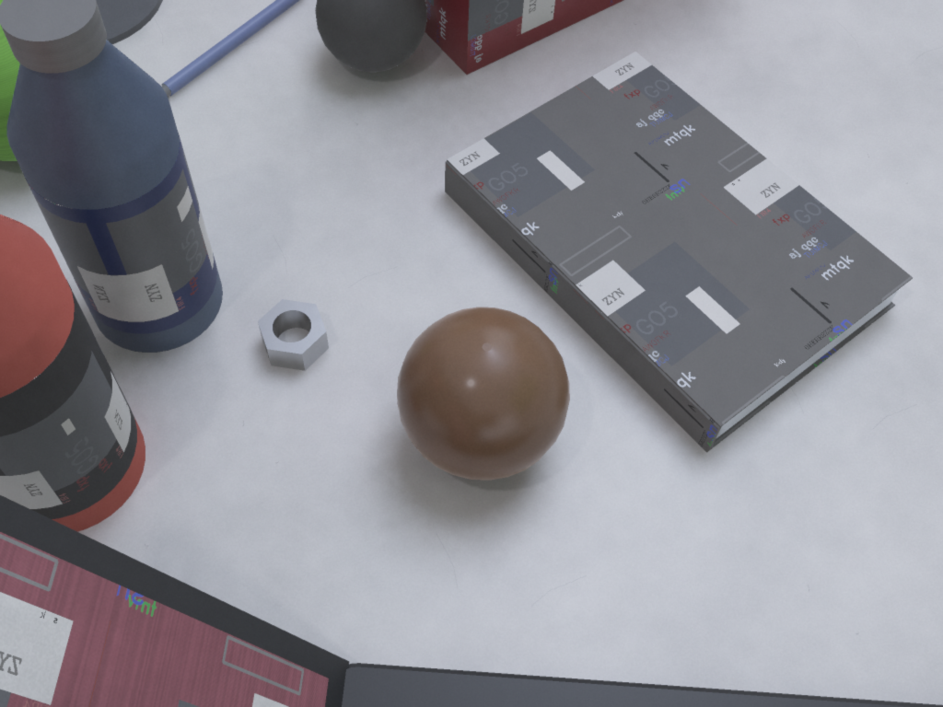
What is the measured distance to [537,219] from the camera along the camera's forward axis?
1.551 ft

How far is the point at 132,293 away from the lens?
0.42 meters

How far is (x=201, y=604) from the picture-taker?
32.1 cm

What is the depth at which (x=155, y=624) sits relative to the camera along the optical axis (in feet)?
0.99

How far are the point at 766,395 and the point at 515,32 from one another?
0.23m

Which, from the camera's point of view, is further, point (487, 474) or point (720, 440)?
point (720, 440)

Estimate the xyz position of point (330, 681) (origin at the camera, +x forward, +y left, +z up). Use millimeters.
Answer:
(366, 49, -113)

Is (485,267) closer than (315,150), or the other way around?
(485,267)

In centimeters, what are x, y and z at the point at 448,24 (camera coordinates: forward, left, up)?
(53.9, 1.2, 16.7)

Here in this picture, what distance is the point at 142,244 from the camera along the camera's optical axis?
0.40 m

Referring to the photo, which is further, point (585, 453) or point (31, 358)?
point (585, 453)

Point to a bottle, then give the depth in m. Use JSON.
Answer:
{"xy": [110, 177], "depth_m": 0.364}

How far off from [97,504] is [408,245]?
0.585ft

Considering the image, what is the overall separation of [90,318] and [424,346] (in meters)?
0.16

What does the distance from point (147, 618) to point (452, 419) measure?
12.7 cm

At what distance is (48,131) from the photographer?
1.158 ft

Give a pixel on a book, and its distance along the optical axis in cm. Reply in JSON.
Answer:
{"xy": [674, 244], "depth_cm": 46.8}

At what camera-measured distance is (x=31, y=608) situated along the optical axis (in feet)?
0.89

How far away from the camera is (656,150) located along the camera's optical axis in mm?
497
